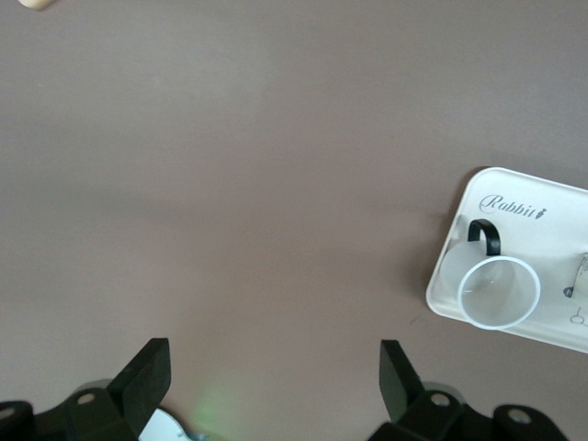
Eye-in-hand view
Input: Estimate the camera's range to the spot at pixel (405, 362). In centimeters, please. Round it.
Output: 13 centimeters
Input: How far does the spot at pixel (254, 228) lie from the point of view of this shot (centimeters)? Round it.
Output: 51 centimeters
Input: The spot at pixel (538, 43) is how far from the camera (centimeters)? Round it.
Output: 43 centimeters
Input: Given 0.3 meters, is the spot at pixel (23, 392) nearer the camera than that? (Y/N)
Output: N
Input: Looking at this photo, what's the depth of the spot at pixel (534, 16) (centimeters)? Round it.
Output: 42 centimeters
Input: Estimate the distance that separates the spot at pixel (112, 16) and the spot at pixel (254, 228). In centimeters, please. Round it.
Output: 33 centimeters
